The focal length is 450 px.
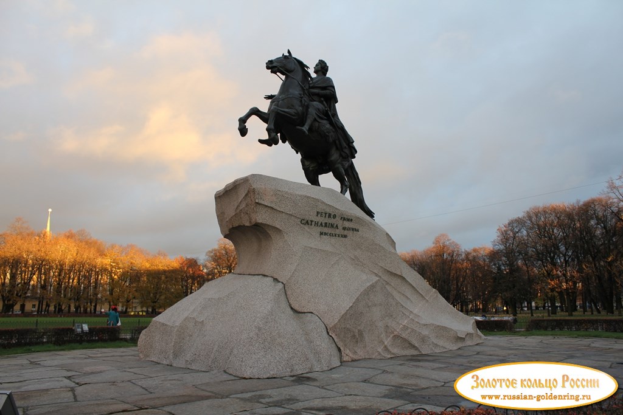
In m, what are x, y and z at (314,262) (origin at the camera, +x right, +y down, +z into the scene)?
(0.06, 1.03, 8.32)

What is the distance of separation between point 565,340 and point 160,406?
438 inches

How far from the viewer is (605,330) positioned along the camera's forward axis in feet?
51.4

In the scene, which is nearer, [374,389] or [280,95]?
[374,389]

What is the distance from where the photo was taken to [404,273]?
31.5ft

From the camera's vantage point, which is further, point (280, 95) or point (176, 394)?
point (280, 95)

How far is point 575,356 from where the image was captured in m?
7.72

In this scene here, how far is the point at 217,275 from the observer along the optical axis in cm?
5116

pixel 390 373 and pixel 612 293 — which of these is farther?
pixel 612 293

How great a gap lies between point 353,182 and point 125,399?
8.58 metres

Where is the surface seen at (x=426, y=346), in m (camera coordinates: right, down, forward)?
(2.25, 2.72, 8.77)

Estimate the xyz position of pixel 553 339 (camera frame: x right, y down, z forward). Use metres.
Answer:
(6.48, 3.55, 12.01)

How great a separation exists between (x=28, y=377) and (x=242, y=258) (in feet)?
13.9

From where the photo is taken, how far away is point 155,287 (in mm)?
52156

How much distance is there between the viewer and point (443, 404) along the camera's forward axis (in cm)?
441

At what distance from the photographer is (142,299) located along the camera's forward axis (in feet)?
171

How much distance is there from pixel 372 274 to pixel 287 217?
209 cm

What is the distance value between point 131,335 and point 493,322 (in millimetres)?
13396

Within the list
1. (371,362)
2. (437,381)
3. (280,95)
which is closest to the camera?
(437,381)

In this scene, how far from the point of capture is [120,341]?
1352 cm

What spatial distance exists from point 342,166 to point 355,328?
510cm

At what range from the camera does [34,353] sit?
33.1ft

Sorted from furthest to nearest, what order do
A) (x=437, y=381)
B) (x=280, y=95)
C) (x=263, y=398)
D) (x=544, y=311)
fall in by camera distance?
(x=544, y=311) → (x=280, y=95) → (x=437, y=381) → (x=263, y=398)
